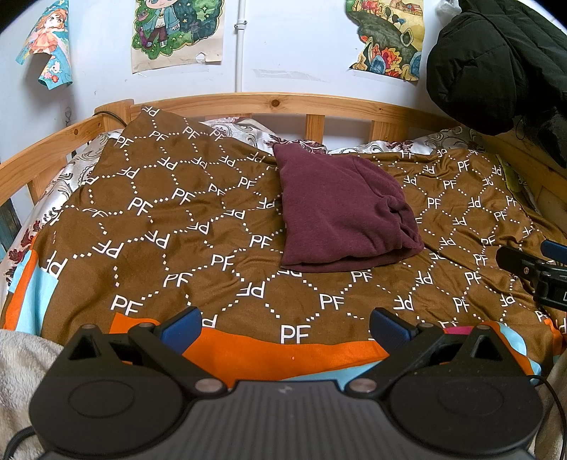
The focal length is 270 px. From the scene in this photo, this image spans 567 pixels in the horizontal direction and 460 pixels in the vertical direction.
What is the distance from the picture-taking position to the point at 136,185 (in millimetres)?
341

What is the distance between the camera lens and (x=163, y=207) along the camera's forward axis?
1.168 feet

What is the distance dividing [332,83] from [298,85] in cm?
9.6

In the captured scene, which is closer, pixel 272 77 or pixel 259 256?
pixel 259 256

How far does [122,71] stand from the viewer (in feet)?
1.635

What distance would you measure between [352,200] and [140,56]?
2.194 feet

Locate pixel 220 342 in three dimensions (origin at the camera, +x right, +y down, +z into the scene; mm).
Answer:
(-67, 97, 247)

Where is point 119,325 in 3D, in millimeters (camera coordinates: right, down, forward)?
(-166, 79, 213)

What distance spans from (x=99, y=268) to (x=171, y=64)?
59.7cm

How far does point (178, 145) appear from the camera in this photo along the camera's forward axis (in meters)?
0.433

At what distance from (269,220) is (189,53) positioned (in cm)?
52.0

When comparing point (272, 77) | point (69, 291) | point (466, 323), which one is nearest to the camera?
point (69, 291)

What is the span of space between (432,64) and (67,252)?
70.8cm

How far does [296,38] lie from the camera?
0.535 m

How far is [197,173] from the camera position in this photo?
428mm

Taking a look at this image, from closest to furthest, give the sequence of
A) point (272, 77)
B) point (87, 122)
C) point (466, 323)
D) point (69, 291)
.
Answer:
point (69, 291), point (466, 323), point (87, 122), point (272, 77)

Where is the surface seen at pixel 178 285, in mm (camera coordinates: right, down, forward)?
(-127, 47, 288)

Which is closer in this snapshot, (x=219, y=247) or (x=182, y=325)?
(x=182, y=325)

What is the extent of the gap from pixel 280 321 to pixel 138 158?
34.0cm

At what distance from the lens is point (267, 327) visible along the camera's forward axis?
0.278 meters

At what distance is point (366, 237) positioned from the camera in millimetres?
340

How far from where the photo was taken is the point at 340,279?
354 millimetres
